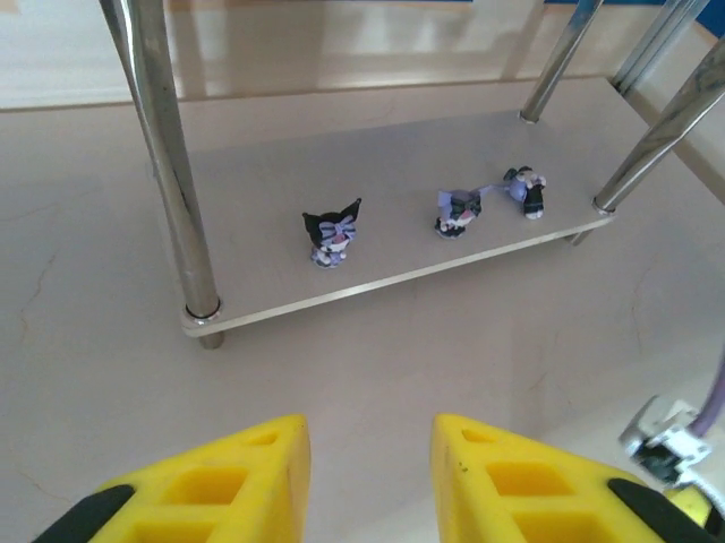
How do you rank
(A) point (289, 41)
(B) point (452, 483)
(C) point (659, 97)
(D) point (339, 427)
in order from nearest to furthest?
(B) point (452, 483), (D) point (339, 427), (A) point (289, 41), (C) point (659, 97)

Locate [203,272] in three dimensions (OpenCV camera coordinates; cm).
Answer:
(-11.2, 0.1, 31.2)

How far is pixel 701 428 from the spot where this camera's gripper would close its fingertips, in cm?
25.6

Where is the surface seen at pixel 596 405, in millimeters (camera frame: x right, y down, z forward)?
(240, 138, 454)

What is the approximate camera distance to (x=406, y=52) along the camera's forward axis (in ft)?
2.150

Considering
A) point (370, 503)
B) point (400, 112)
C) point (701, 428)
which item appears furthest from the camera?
point (400, 112)

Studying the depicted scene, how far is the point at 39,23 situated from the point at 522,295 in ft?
1.984

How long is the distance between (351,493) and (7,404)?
0.290m

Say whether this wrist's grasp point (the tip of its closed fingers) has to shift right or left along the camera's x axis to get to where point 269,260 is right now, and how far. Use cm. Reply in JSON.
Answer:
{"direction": "left", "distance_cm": 8.6}

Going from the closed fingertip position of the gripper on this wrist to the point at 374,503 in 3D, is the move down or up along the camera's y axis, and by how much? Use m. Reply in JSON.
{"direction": "down", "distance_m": 0.159}

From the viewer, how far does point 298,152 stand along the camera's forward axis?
19.05 inches

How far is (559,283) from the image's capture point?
0.535 meters

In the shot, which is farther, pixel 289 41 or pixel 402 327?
pixel 289 41

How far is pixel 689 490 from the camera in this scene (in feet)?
0.825

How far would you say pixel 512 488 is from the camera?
0.072 m

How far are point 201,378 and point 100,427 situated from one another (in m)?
0.085

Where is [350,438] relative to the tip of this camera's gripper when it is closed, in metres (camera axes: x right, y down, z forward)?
(-0.013, 0.113, 0.299)

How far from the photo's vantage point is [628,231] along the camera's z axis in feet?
1.994

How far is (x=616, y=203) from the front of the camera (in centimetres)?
51.1

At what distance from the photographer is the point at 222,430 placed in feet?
1.239

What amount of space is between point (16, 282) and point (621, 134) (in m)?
0.857

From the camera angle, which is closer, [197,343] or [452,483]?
[452,483]

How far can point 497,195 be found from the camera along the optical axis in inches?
19.78

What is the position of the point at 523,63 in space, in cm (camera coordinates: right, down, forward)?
(27.3, -35.3, 75.2)

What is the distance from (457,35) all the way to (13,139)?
1.958 feet

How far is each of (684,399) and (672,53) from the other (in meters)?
0.631

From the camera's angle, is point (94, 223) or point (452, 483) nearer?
point (452, 483)
